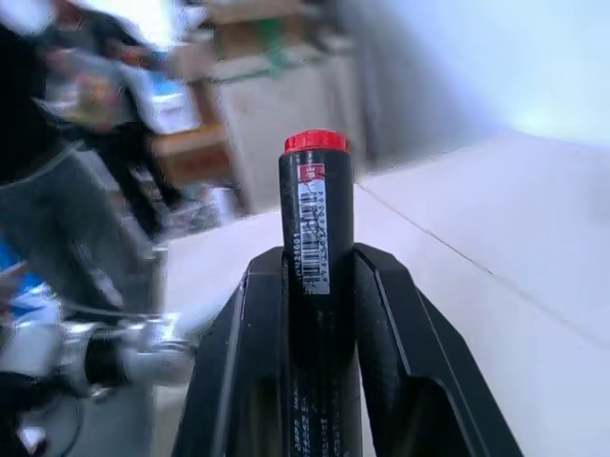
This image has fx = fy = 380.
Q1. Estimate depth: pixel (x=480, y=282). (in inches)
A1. 17.1 inches

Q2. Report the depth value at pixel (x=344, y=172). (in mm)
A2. 87 millimeters

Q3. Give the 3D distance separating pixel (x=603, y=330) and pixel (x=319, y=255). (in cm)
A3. 37.2 centimeters

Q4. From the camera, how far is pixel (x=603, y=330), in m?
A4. 0.330 meters

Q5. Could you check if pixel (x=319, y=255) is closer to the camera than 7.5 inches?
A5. yes

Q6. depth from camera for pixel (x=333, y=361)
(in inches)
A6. 3.3 inches

